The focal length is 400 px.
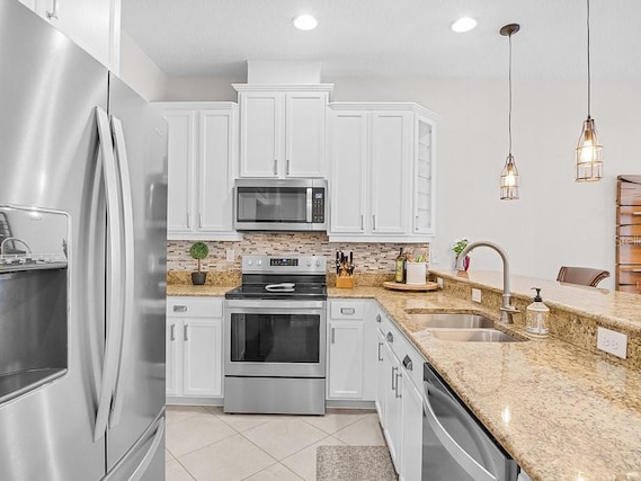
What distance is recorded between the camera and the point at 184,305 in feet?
9.78

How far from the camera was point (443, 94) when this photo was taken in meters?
3.72

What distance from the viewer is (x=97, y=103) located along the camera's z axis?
0.98 metres

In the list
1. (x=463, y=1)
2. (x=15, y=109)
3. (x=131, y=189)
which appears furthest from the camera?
(x=463, y=1)

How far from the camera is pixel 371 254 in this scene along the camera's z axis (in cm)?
360

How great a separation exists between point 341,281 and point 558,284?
5.22ft

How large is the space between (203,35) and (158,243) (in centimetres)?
221

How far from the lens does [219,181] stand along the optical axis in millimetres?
3284

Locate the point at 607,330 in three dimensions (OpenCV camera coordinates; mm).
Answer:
(970, 304, 1360)

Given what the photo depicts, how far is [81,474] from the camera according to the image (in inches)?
36.5

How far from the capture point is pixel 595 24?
275cm

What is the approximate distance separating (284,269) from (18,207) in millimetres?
2847

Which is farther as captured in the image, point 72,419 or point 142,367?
point 142,367

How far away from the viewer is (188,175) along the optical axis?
3277mm

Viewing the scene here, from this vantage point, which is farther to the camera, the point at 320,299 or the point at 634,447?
the point at 320,299

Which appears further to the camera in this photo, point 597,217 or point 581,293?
point 597,217

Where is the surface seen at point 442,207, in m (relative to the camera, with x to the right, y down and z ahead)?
(1.13, -0.30, 3.75)

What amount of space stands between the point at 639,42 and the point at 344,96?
7.46ft

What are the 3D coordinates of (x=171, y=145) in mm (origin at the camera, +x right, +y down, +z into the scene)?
(-1205, -766, 3263)

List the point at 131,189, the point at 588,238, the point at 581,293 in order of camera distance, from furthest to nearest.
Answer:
the point at 588,238
the point at 581,293
the point at 131,189

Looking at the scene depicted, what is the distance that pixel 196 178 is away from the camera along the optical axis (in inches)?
129

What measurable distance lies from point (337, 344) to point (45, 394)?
2328 millimetres

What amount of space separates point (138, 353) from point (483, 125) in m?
3.55
